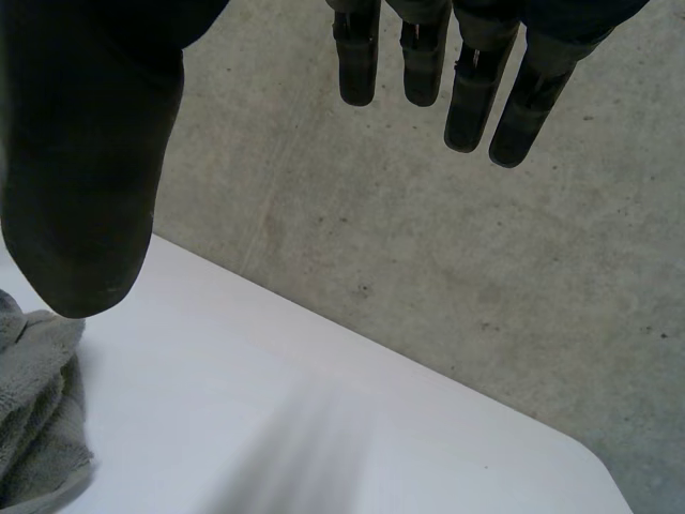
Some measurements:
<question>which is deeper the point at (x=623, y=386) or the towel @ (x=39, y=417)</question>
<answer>point at (x=623, y=386)</answer>
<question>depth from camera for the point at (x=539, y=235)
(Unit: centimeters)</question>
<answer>62.9</answer>
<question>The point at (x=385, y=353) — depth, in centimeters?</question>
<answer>68.7</answer>
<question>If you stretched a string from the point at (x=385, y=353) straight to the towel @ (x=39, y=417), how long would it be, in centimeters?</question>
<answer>48.5</answer>
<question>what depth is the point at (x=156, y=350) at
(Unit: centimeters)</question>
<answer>46.5</answer>
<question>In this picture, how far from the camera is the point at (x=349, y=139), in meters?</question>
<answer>0.664</answer>
